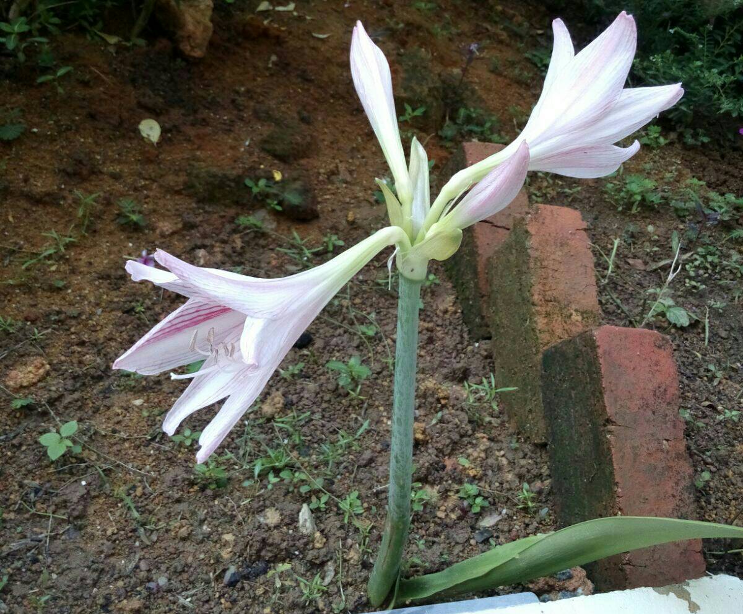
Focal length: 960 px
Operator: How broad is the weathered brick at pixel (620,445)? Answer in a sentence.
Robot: I'd say 3.9 inches.
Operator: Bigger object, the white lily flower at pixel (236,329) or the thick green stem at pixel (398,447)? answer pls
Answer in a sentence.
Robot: I think the thick green stem.
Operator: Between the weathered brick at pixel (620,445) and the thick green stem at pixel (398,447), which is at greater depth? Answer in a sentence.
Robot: The weathered brick is further away.
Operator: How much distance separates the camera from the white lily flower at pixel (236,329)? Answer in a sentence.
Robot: The camera is 20.7 inches from the white lily flower at pixel (236,329).
